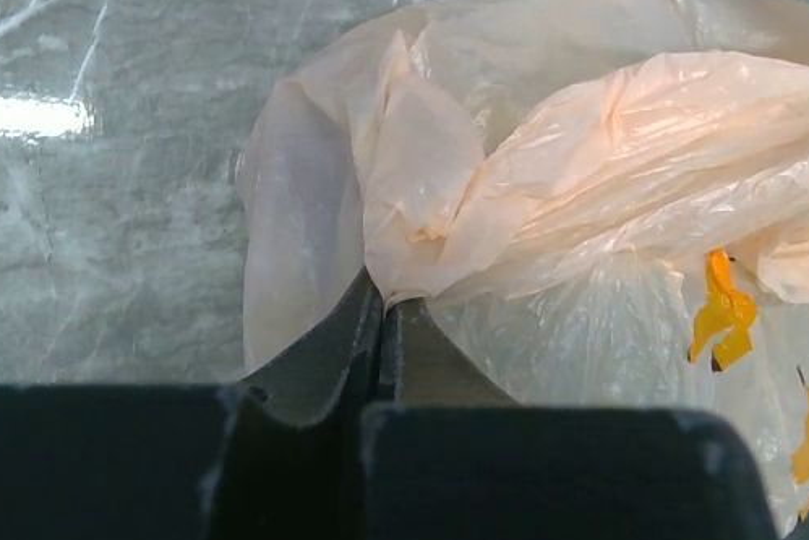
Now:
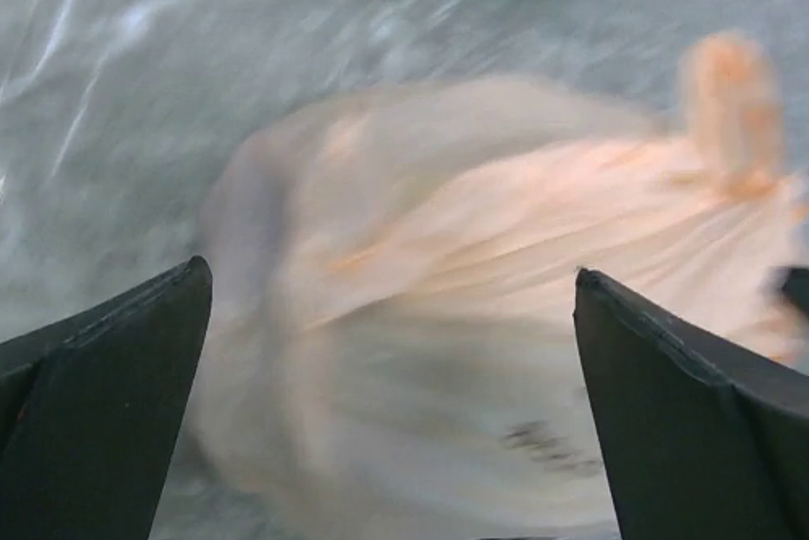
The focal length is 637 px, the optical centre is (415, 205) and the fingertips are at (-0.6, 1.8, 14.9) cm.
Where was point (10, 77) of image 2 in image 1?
[5, 5]
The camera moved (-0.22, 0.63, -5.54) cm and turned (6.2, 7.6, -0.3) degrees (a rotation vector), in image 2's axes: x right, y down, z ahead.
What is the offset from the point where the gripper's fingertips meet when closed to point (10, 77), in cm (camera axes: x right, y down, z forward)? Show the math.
In image 1: (5, 5)
Lens distortion: small
With the camera's turn undone = (5, 5) rotated by (-6.2, -7.6, 0.3) degrees = (-110, 60)
Disparity in x = -110 − 10 = -120 px
Pixels from centre = -110 − 415 = -525 px
Depth = (focal length × move right − pixels from centre × move ahead) / disparity = (637 × (-0.22) − (-525) × (-5.54)) / (-120) = (-140.14 − 2908.5) / (-120) = -3048.64 / (-120) = 25.4 cm
Right of the camera ≈ -16.4 cm
Down from the camera ≈ -5.2 cm
From the fingertips = (right, down, depth) − fingertips = (-16.4, -5.2, 25.4) − (-0.6, 1.8, 14.9) = (-15.8, -7.0, 10.5) cm
Between the fingers? no
